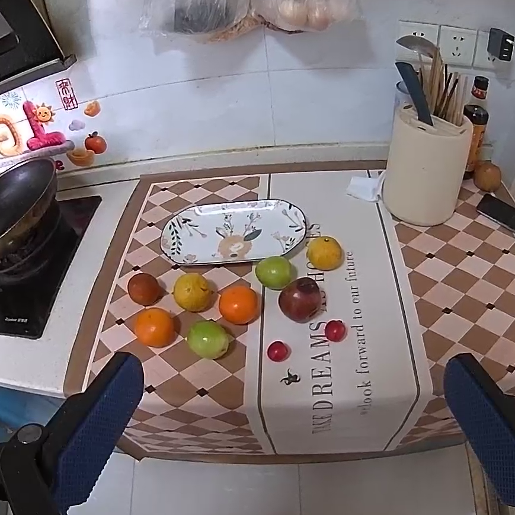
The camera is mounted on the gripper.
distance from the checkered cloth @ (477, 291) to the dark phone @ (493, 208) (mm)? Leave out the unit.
237
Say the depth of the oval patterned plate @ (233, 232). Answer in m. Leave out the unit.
0.696
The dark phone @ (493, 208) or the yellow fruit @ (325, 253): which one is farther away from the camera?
dark phone
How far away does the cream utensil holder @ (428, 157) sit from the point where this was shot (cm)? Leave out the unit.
57.9
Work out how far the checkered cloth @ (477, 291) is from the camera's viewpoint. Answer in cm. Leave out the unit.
57.6
